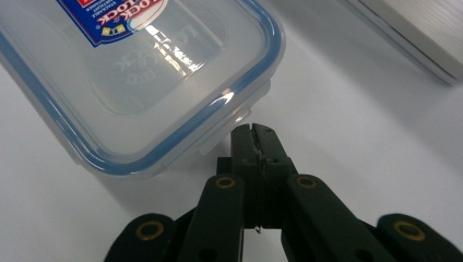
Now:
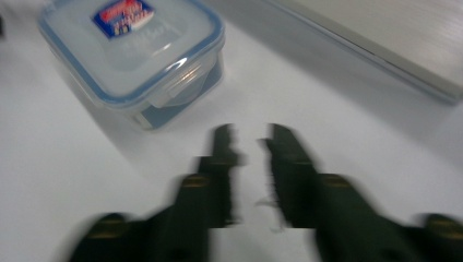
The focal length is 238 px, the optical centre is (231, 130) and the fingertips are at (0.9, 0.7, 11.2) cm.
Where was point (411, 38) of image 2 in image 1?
[425, 0]
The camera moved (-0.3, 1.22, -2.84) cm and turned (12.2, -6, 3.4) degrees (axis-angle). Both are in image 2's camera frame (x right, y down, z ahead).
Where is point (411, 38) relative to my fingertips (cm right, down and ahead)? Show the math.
In image 1: (425, 0)
Lens distortion: small
Without the rotation = (425, 0) rotated by (-12.2, 6, -3.4) degrees = (442, 40)
Shift in x = 442 - 411 = 31 px
Pixels from centre = 442 - 231 = 211 px
Depth = (focal length × move right - pixels from centre × move ahead) / shift = (238 × (-0.3) - 211 × (-2.84)) / 31 = (-71.4 - (-599.24)) / 31 = 527.84 / 31 = 17.0 cm
Right of the camera = (x - centre x) × depth / focal length = (411 - 231) × 17.0 / 238 = 12.9 cm
Down from the camera = (y - centre y) × depth / focal length = (38 - 130) × 17.0 / 238 = -6.6 cm
From the fingertips = (right, down, depth) - fingertips = (12.9, -6.6, 17.0) - (0.9, 0.7, 11.2) = (12.0, -7.3, 5.8) cm
Would closing now pinch that exact spot? no
